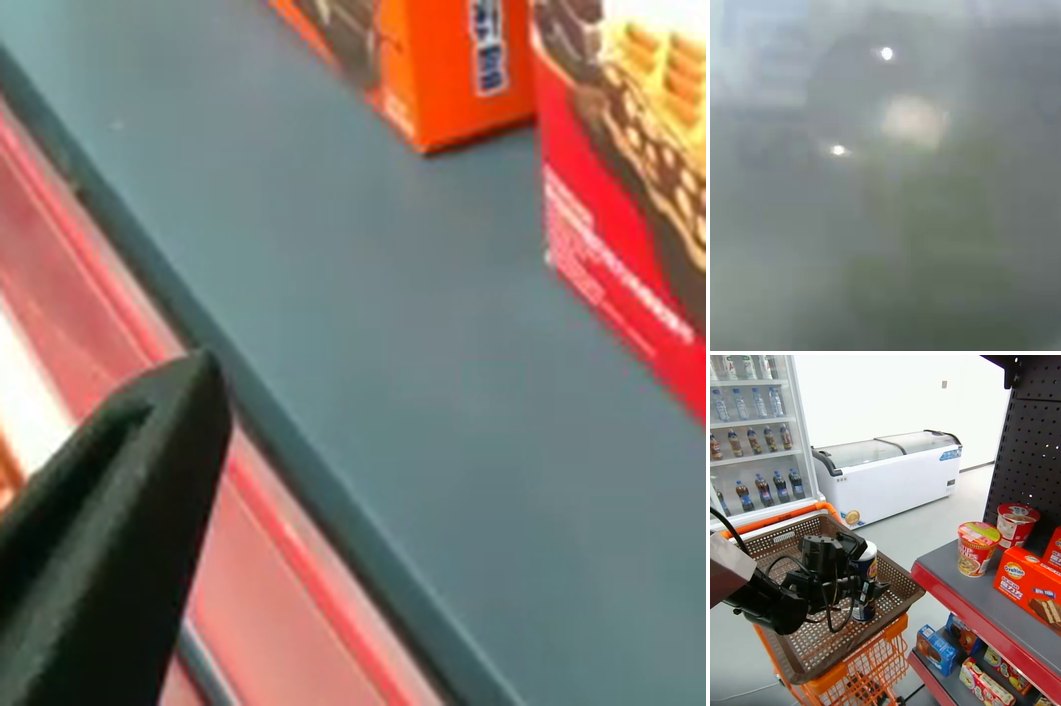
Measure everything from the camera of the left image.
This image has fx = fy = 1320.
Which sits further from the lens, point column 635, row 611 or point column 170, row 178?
Point column 170, row 178 is deeper.
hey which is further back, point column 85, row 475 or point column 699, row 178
Point column 699, row 178 is deeper.
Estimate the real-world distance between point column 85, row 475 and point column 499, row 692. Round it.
Best guess: 5 inches.
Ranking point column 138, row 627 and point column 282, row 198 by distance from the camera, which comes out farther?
I'd go with point column 282, row 198.
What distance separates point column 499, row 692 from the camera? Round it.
The depth is 9 inches.
